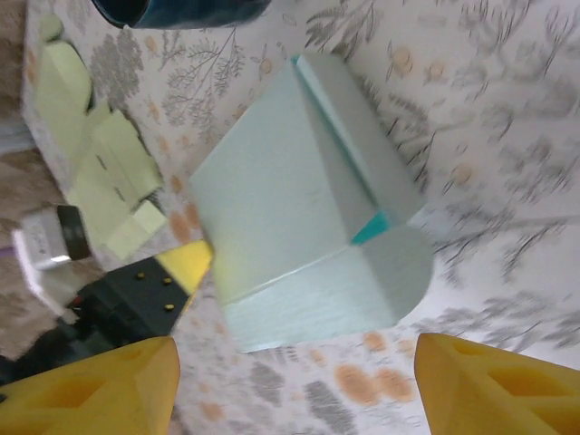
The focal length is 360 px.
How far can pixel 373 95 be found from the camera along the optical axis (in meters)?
0.203

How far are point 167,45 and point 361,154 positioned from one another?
0.767 ft

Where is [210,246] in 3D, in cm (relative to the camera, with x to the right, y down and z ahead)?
(-6.0, 2.1, 26.1)

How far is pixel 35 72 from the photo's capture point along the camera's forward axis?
0.547 m

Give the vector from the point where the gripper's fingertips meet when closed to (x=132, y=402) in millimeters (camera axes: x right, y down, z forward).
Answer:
(-33, 1, -24)

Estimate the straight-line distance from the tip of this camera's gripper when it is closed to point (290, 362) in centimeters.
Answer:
28.3

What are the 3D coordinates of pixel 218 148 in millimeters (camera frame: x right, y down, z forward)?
(-50, -46, 238)

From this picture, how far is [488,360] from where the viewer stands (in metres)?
0.073

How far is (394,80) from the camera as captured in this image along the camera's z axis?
7.58 inches

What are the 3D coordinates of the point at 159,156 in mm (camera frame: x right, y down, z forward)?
(-146, -67, 386)

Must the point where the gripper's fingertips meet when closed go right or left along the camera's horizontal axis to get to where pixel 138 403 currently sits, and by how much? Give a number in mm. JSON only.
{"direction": "left", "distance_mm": 33}

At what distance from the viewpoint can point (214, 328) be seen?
0.441 m

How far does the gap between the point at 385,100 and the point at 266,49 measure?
0.313ft

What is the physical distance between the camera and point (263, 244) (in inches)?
8.20

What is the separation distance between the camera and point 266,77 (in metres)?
0.250

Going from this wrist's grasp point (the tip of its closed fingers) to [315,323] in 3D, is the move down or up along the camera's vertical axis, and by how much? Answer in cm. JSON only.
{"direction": "down", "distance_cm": 2.1}

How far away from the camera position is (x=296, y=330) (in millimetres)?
200

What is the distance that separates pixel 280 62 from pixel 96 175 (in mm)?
342

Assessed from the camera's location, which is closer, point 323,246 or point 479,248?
point 323,246

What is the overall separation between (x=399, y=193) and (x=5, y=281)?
0.750 meters

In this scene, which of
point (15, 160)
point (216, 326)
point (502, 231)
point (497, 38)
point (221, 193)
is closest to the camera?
point (497, 38)

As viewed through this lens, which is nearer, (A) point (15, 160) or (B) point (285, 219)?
(B) point (285, 219)

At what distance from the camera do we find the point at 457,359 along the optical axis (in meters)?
0.074

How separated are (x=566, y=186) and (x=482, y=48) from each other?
73 millimetres

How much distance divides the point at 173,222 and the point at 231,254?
205 mm

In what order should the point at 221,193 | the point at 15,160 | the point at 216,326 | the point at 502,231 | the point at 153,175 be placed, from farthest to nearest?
the point at 15,160 > the point at 216,326 > the point at 153,175 > the point at 221,193 > the point at 502,231

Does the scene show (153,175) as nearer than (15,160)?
Yes
